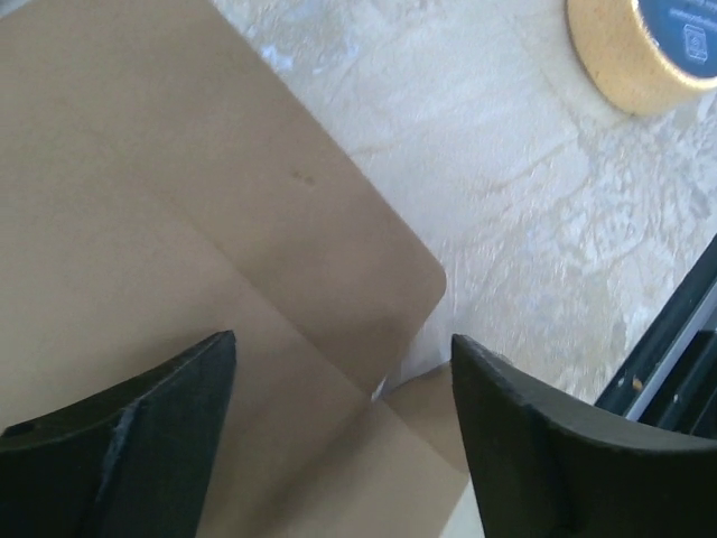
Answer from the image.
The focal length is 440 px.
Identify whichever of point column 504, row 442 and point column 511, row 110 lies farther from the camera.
point column 511, row 110
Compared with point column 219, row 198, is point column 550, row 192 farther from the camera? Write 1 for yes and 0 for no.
1
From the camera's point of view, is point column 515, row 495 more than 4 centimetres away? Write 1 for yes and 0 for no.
1
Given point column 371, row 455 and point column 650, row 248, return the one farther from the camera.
point column 650, row 248
